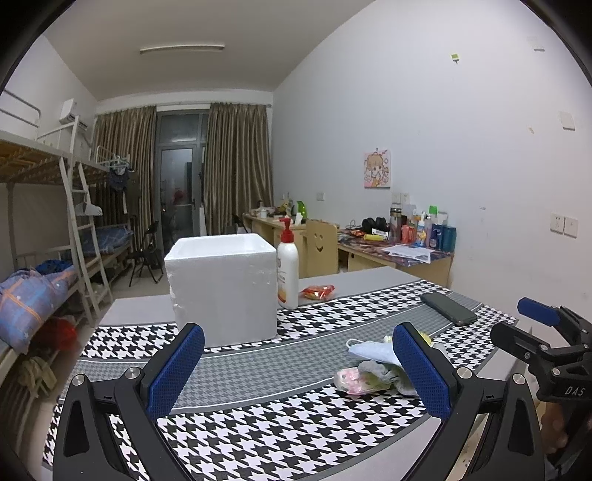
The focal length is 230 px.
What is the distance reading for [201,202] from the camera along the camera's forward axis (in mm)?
3625

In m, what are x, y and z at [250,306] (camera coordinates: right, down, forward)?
(-0.074, 0.077, 0.348)

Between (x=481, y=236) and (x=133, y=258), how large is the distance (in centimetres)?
364.3

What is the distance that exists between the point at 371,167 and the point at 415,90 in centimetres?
76.0

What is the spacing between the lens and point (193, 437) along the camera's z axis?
17.3 centimetres

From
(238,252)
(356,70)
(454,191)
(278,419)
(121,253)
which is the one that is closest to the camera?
(278,419)

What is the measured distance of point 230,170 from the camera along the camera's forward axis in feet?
11.705

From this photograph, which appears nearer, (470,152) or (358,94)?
(470,152)

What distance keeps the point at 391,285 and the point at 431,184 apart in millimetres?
991

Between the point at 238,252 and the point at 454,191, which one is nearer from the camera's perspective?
the point at 238,252

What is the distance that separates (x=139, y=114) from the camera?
2.579m

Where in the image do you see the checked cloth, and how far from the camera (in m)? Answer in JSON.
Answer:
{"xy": [259, 437], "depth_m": 0.190}

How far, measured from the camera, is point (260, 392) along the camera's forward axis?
10.24 inches

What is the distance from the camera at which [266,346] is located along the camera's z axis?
1.192 ft

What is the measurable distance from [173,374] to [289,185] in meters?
3.383

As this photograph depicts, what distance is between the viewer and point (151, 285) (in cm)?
242.1

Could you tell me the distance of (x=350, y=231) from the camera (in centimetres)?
161.8

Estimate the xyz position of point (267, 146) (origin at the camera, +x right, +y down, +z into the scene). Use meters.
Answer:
(-0.544, -2.004, 3.738)
